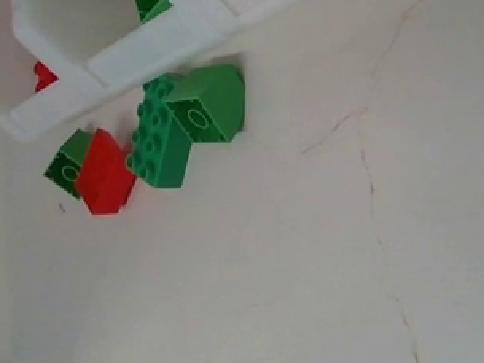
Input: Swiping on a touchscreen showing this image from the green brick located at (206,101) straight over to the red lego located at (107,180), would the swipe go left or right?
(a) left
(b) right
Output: a
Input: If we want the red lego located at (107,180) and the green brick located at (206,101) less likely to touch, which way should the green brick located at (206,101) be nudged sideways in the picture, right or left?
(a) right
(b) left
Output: a
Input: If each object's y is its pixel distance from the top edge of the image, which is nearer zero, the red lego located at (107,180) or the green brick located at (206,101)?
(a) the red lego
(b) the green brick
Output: b
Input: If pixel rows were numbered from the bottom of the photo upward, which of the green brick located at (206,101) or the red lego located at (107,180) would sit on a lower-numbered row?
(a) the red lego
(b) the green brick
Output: a
